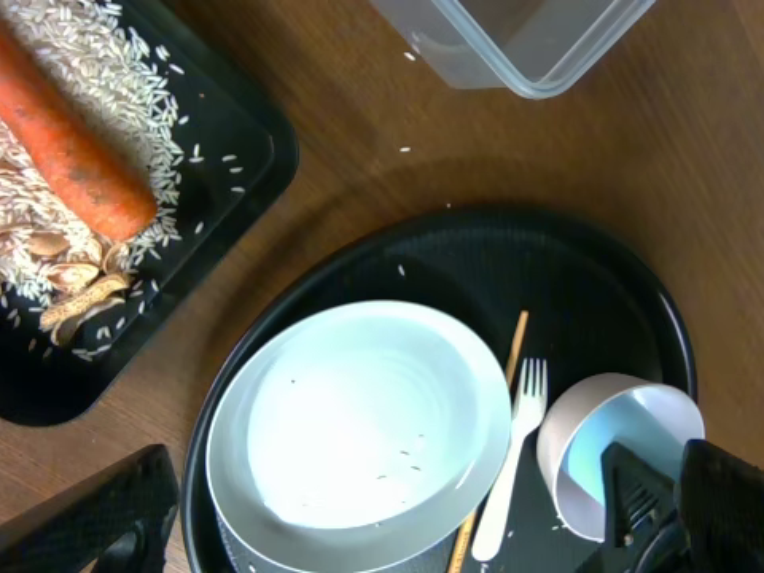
the carrot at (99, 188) up/down from approach axis (gripper frame) (cm; count down as positive): -1
hand lateral shift for the carrot (cm; positive means right): -15
the plate at (357, 440) L/R of the jaws: left
